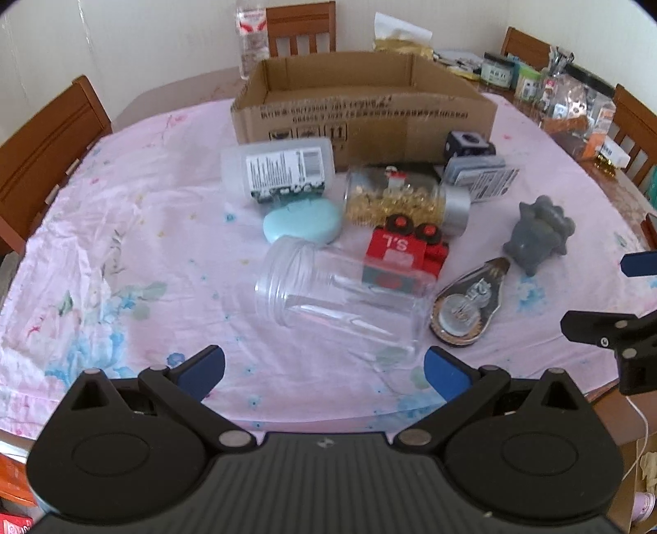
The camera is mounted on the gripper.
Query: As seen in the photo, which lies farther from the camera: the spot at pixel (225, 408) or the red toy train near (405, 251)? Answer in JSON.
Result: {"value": "red toy train near (405, 251)"}
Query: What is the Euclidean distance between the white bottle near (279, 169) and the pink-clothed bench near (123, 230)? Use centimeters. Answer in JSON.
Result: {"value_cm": 17}
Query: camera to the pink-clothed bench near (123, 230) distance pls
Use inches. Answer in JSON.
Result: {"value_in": 10}
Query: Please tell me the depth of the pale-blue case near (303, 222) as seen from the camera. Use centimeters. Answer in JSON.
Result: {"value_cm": 21}
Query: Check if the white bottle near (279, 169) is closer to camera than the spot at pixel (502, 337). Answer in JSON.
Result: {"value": false}
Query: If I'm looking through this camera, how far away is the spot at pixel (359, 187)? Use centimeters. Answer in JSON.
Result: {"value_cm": 21}
